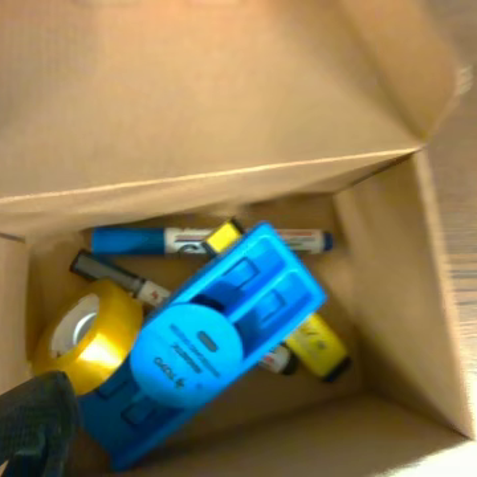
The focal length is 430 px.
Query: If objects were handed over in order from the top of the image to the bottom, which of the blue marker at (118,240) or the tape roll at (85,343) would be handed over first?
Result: The blue marker.
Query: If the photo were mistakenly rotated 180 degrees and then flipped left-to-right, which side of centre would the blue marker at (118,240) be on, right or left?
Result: Left.
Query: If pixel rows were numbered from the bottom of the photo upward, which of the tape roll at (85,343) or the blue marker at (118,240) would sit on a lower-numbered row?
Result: The tape roll.
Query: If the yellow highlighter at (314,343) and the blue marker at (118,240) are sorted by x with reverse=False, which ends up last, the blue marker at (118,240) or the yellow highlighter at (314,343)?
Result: The yellow highlighter.
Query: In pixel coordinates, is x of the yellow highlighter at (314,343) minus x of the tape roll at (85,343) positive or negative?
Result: Positive.
